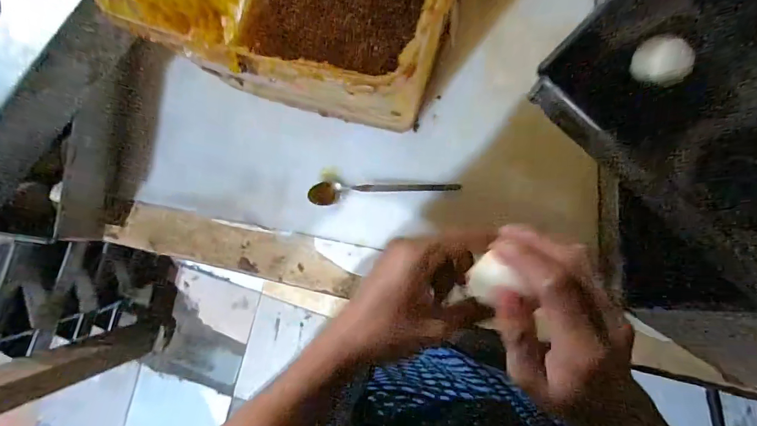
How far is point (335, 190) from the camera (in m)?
0.453
